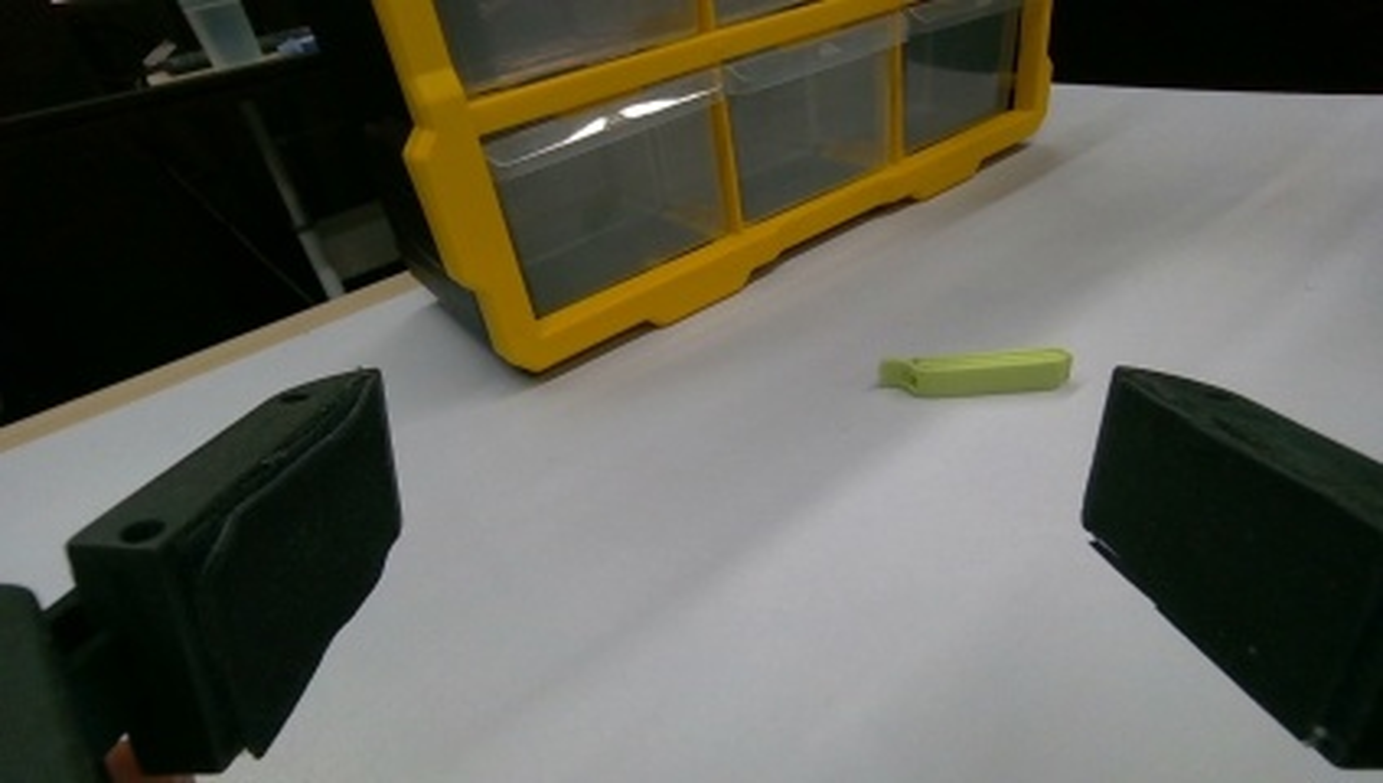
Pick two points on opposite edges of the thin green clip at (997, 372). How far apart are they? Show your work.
Actual size ≈ 6.7 cm
Edges: (882, 381), (1070, 367)
Size in pixels = √((1070 - 882)² + (381 - 367)²) = 189 px
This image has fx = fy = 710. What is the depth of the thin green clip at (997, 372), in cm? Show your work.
Distance from the camera = focal length × actual size / size in pixels = 710 × 6.7 / 189 = 25.2 cm
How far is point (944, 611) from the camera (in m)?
0.191
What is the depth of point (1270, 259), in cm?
31.4
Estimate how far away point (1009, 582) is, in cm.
19.5
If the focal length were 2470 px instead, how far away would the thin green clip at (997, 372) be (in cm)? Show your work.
Distance from the camera = focal length × actual size / size in pixels = 2470 × 6.7 / 189 = 87.6 cm
